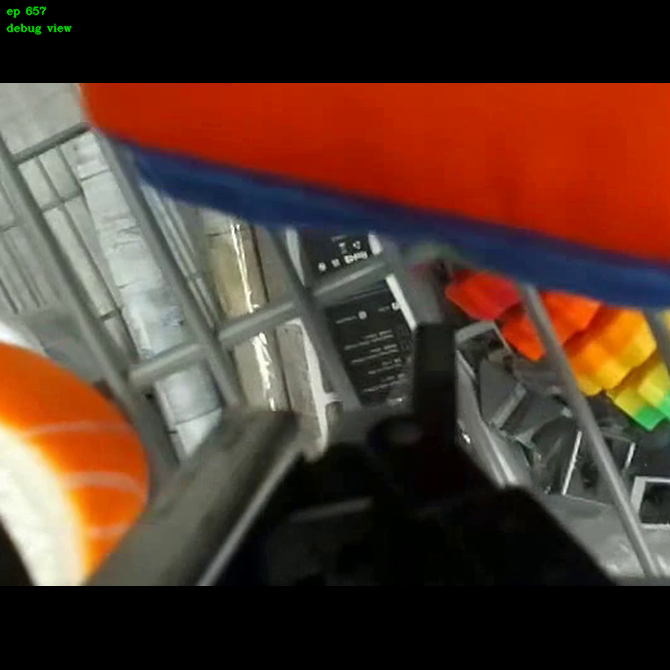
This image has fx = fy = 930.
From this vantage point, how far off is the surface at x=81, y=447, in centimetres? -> 17.2 cm
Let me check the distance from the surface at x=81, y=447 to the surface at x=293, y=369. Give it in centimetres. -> 58.4 cm
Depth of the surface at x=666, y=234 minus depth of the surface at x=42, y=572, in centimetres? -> -9.1 cm
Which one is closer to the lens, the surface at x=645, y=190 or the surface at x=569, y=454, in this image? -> The surface at x=645, y=190
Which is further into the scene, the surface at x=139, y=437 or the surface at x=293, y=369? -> The surface at x=293, y=369
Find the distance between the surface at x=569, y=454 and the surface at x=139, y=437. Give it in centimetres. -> 51.5 cm
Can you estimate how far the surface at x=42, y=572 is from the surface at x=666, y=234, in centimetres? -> 13.1 cm
